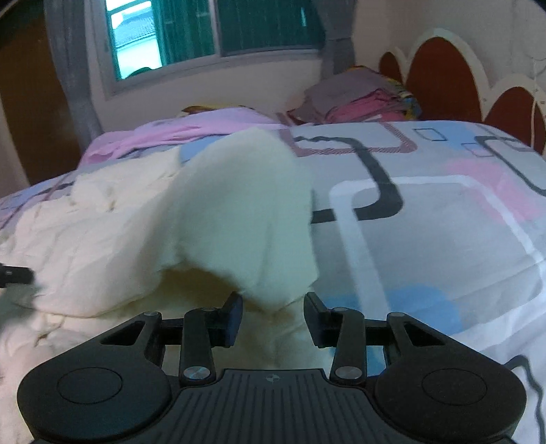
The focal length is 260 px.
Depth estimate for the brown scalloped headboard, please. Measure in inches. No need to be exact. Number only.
38
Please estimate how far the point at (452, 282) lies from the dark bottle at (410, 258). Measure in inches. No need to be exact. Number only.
not in view
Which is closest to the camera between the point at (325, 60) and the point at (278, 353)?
point at (278, 353)
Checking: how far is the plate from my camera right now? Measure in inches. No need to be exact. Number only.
no plate visible
